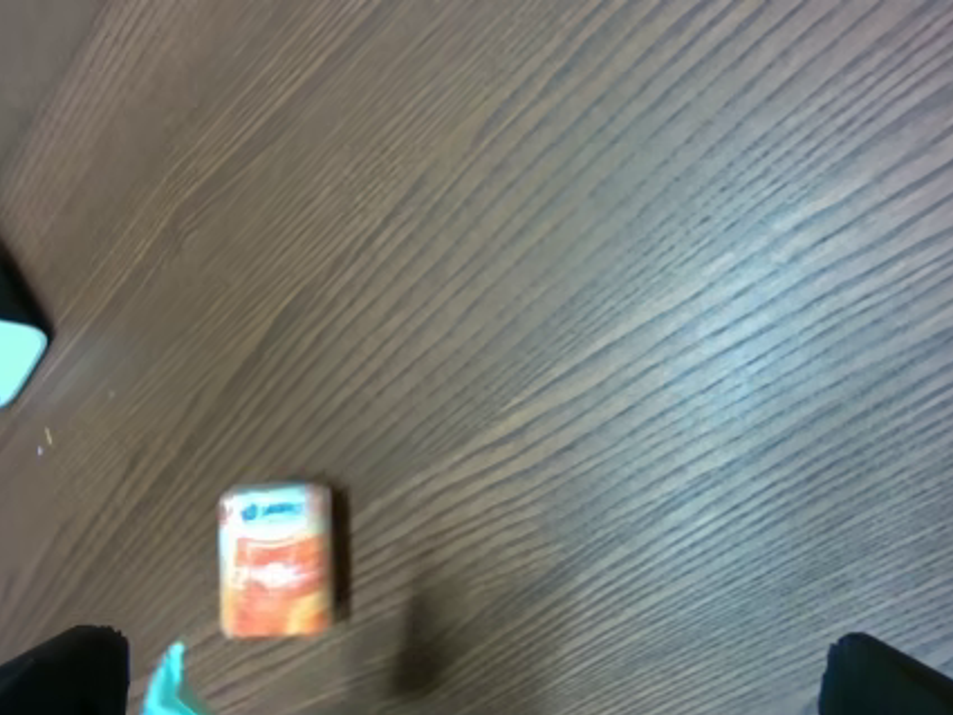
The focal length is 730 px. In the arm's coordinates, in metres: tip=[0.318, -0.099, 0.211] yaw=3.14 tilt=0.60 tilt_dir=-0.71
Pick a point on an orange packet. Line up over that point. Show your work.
Orange packet: pixel (276, 514)
Spot straight below the gripper: (737, 463)
Gap right in the image: about -0.225 m
Gap up in the image: about -0.040 m
Image right, in the arm's axes = (cos(yaw), sin(yaw)) = (cos(3.14), sin(3.14)) = (-1.000, 0.002)
Image up, in the arm's axes = (-sin(yaw), cos(yaw)) = (-0.002, -1.000)
Move = gap right * image right + gap up * image up = -0.225 * (-1.000, 0.002) + (-0.040) * (-0.002, -1.000) = (0.225, 0.040) m
Goal = tip + move = (0.318, -0.099) + (0.225, 0.040) = (0.543, -0.059) m
Length of the move = sqrt(0.225^2 + 0.040^2) = 0.229 m
Lined up before the move (within 0.02 m)? 0.229 >= 0.02, so no
